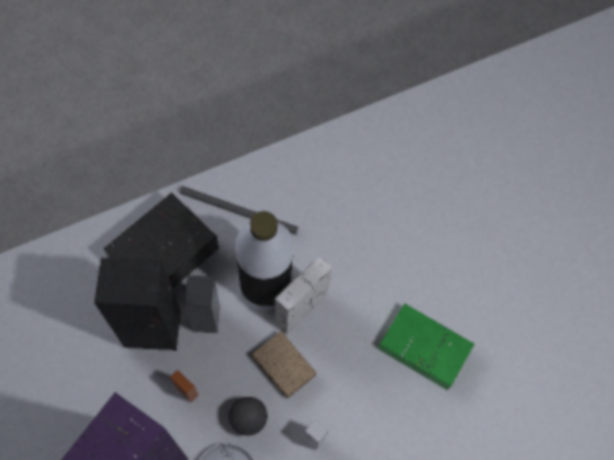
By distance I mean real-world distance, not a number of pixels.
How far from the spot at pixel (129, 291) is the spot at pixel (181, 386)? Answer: 0.149 m
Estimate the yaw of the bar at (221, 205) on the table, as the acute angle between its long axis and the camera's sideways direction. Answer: 20 deg
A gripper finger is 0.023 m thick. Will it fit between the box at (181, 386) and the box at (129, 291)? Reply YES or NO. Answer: YES
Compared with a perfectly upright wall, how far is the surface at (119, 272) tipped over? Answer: 90 deg
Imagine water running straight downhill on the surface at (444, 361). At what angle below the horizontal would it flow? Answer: 0 deg
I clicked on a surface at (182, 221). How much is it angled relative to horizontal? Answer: 0 deg
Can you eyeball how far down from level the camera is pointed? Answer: 66 deg
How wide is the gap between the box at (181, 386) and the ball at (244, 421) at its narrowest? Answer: 0.045 m
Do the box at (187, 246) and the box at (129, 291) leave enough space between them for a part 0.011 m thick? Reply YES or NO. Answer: NO
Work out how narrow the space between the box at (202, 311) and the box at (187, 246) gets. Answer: 0.037 m
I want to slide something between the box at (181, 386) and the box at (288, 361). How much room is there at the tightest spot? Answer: 0.081 m
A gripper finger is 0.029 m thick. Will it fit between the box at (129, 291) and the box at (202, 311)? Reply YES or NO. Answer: NO
